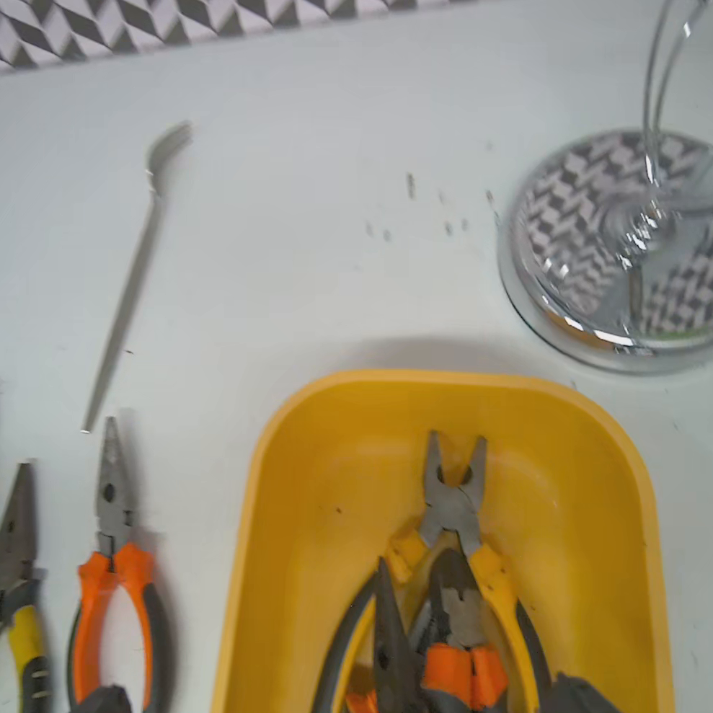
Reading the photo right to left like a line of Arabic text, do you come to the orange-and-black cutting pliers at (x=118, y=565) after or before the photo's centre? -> After
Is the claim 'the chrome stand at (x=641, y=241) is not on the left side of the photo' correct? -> Yes
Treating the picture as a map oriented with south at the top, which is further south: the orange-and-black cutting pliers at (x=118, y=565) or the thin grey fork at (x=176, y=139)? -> The thin grey fork
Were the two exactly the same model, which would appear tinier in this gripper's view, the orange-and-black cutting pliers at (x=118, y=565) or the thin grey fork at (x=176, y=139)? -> The thin grey fork
